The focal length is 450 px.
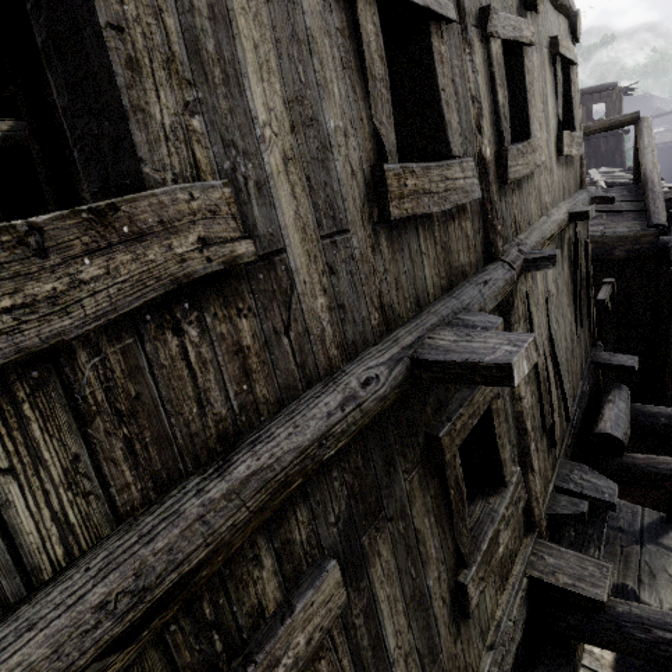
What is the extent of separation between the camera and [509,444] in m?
4.10

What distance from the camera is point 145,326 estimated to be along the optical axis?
1.36 meters

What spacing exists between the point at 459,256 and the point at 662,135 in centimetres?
5999

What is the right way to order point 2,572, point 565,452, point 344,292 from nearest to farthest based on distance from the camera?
point 2,572
point 344,292
point 565,452

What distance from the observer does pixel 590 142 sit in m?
28.4

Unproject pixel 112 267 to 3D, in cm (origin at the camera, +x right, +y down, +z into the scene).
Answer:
(-61, -19, 120)

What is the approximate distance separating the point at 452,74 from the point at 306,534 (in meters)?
3.17

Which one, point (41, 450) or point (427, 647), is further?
point (427, 647)

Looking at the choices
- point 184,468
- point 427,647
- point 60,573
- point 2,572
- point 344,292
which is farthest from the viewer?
point 427,647

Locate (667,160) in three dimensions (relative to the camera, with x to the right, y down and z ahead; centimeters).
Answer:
(3567, -1900, 4699)

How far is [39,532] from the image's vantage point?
1148 millimetres

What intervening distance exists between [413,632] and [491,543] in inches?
41.7

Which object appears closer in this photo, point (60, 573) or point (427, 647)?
point (60, 573)

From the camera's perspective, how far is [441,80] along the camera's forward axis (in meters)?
2.93

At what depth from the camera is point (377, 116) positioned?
7.73 ft

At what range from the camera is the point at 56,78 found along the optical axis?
1.39 metres

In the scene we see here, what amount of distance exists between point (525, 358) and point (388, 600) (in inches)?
58.2

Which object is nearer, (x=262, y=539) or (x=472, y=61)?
(x=262, y=539)

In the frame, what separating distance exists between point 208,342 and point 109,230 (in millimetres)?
497

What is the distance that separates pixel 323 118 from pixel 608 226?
14.1 meters

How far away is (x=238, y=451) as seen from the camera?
1578mm

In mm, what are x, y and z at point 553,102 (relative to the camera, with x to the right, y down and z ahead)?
(2701, -2921, 5363)

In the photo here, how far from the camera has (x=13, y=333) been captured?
102 cm
